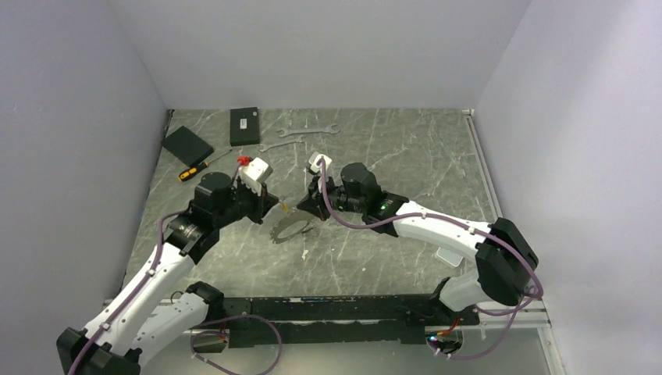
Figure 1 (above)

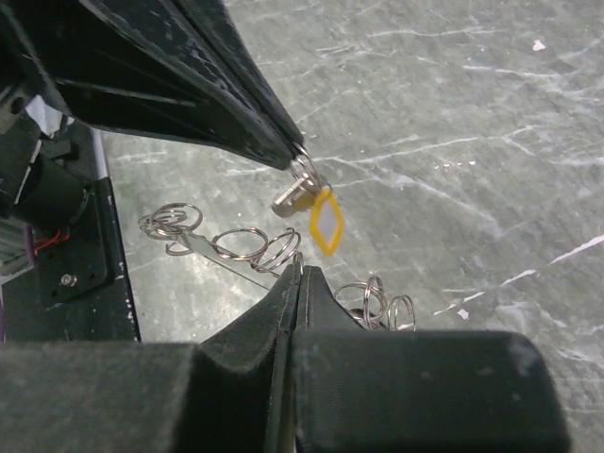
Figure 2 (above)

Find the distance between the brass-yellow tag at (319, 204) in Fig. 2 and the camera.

171 mm

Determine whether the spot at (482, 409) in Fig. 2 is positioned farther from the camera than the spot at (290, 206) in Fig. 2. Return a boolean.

false

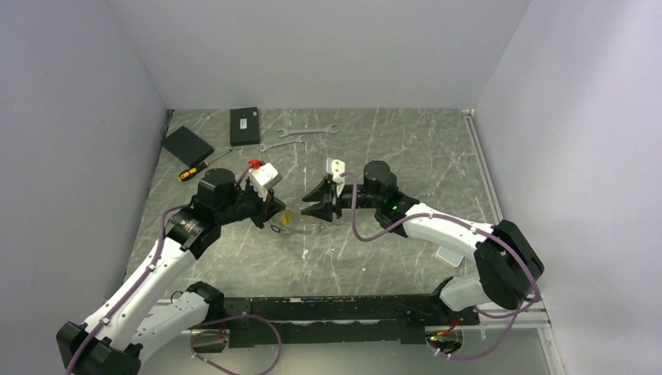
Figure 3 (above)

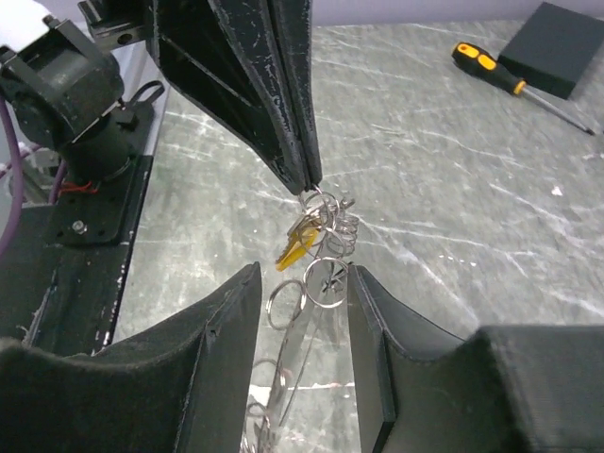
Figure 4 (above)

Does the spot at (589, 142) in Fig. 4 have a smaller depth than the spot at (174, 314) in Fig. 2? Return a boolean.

false

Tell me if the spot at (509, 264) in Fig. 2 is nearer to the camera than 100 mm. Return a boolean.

false

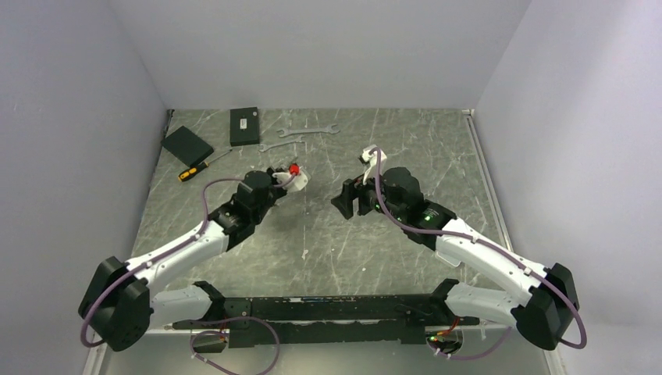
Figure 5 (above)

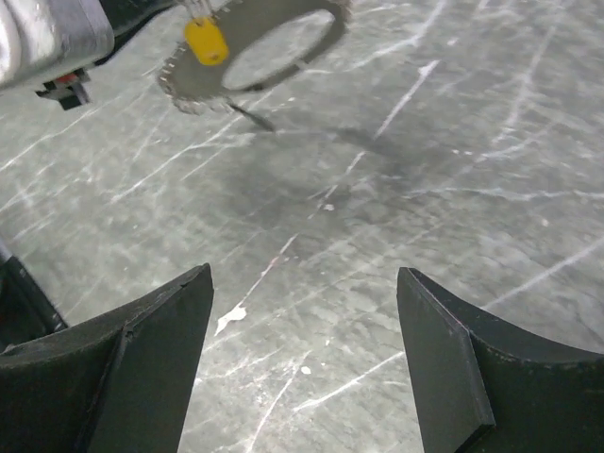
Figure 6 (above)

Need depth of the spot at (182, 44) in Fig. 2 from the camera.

114 mm

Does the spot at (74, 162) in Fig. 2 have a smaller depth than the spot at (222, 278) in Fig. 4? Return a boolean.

false

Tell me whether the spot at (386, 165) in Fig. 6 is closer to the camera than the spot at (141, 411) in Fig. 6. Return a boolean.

false

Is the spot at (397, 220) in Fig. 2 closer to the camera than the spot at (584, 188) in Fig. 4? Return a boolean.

true

